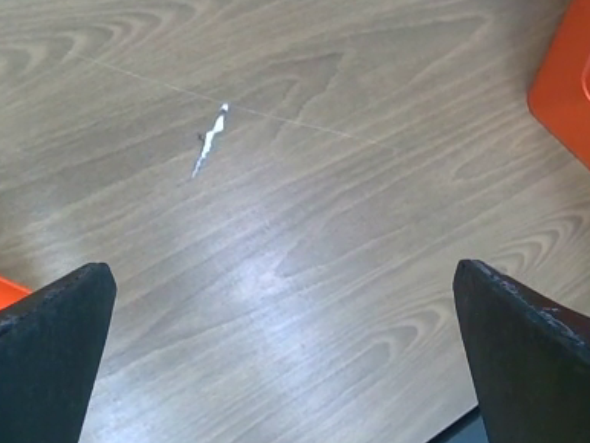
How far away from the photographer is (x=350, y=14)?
0.39 metres

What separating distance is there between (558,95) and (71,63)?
332 millimetres

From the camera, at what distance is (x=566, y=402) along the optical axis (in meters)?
0.09

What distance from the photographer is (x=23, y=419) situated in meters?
0.10

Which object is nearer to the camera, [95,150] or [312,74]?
[95,150]

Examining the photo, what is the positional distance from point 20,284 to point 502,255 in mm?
313

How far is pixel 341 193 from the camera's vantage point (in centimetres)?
37.5

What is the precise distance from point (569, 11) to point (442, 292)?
0.26 m

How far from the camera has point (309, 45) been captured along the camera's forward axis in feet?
1.23

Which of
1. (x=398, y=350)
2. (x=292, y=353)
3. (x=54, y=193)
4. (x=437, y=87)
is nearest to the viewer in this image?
(x=54, y=193)

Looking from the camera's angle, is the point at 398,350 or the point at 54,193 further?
the point at 398,350

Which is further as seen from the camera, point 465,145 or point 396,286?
point 465,145

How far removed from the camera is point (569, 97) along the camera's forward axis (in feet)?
1.39

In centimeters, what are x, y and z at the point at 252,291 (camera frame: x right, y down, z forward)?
(-2.4, 4.0, 34.3)

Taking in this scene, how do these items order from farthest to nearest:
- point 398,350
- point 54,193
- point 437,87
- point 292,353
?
1. point 437,87
2. point 398,350
3. point 292,353
4. point 54,193

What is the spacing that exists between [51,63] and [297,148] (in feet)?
0.48

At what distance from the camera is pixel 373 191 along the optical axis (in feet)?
1.26

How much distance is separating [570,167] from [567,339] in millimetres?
417

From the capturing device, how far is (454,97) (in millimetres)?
422

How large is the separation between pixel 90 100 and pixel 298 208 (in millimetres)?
133

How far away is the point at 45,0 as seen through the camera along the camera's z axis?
1.008 ft

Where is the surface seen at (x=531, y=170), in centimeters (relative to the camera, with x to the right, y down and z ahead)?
(17.7, -3.9, 44.9)

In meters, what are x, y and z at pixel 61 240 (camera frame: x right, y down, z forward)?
(-0.118, 0.010, 0.301)
